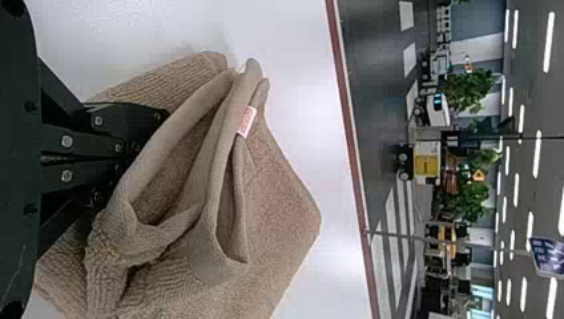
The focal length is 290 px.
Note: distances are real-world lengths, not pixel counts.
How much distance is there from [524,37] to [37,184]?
8198 mm

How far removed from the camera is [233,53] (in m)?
0.284

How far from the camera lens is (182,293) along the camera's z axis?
183 millimetres

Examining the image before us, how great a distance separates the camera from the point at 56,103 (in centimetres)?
13.6

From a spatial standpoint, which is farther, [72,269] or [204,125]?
[204,125]

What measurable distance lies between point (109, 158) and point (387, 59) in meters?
4.840

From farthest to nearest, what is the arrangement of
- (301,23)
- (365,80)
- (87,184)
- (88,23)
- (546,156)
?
(546,156), (365,80), (301,23), (88,23), (87,184)

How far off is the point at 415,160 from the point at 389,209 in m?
1.000

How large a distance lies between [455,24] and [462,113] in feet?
7.078

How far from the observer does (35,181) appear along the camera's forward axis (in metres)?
0.115

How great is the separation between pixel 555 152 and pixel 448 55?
3.360 meters

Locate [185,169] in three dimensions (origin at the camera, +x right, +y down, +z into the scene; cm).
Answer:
(-7.1, 0.8, 21.3)

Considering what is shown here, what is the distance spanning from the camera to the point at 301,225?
1.034ft

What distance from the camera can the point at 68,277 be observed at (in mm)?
170

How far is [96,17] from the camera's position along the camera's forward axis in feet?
0.641

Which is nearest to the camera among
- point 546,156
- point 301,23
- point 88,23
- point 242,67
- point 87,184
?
point 87,184

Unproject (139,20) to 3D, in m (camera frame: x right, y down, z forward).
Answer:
(-0.109, -0.105, 0.217)

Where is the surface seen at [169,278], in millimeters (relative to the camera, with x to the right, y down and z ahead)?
(-71, 76, 180)

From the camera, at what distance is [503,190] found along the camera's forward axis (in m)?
6.770

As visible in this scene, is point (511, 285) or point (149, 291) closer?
point (149, 291)

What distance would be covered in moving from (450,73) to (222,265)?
8564 mm

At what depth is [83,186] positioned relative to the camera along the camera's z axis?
0.496 ft

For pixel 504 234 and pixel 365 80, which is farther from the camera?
pixel 504 234
